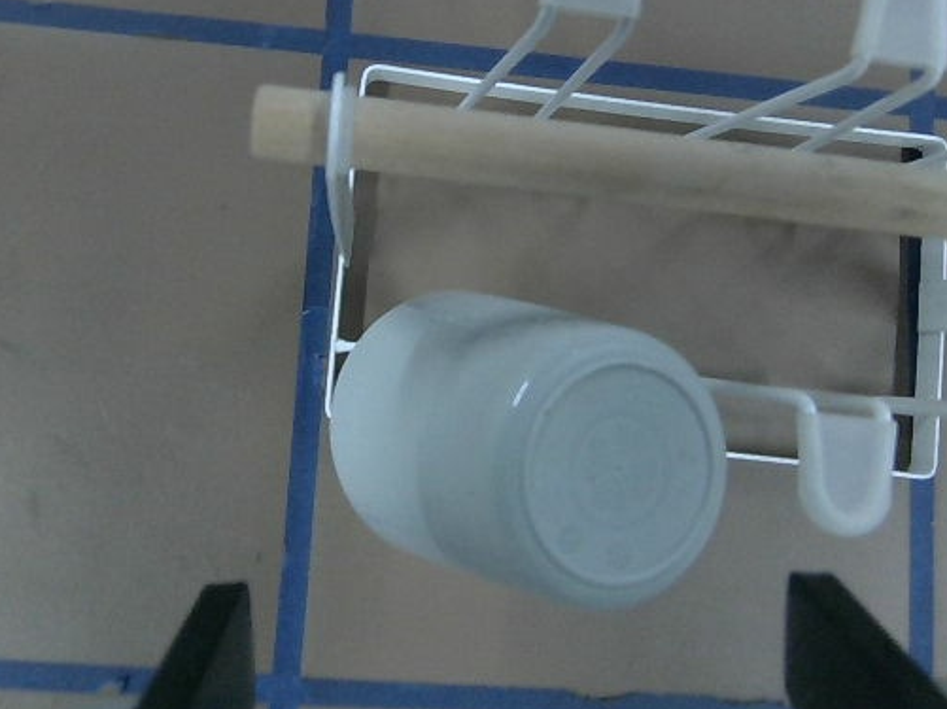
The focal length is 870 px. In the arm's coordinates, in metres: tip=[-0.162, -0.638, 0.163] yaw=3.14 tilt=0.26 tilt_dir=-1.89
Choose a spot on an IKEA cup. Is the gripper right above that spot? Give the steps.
IKEA cup: at (530, 450)
Where the gripper would land: (503, 588)
Gap right in the image ~ 0.004 m
Gap up in the image ~ 0.027 m
Image right, in the arm's axes = (cos(yaw), sin(yaw)) = (cos(3.14), sin(3.14)) = (-1.000, 0.002)
Image up, in the arm's axes = (-sin(yaw), cos(yaw)) = (-0.002, -1.000)
Move = gap right * image right + gap up * image up = 0.004 * (-1.000, 0.002) + 0.027 * (-0.002, -1.000) = (-0.004, -0.027) m
Goal = tip + move = (-0.162, -0.638) + (-0.004, -0.027) = (-0.166, -0.665) m
Distance to move = sqrt((-0.004)**2 + (-0.027)**2) = 0.027 m
Lined up (within 0.02 m)? 0.027 >= 0.02, so no
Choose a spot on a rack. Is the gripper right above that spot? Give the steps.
Rack: at (630, 108)
Where the gripper would land: (503, 588)
Gap right in the image ~ 0.072 m
Gap up in the image ~ 0.149 m
Image right, in the arm's axes = (cos(yaw), sin(yaw)) = (cos(3.14), sin(3.14)) = (-1.000, 0.002)
Image up, in the arm's axes = (-sin(yaw), cos(yaw)) = (-0.002, -1.000)
Move = gap right * image right + gap up * image up = 0.072 * (-1.000, 0.002) + 0.149 * (-0.002, -1.000) = (-0.072, -0.149) m
Goal = tip + move = (-0.162, -0.638) + (-0.072, -0.149) = (-0.234, -0.787) m
Distance to move = sqrt((-0.072)**2 + (-0.149)**2) = 0.165 m
Lined up (within 0.02 m)? 0.165 >= 0.02, so no
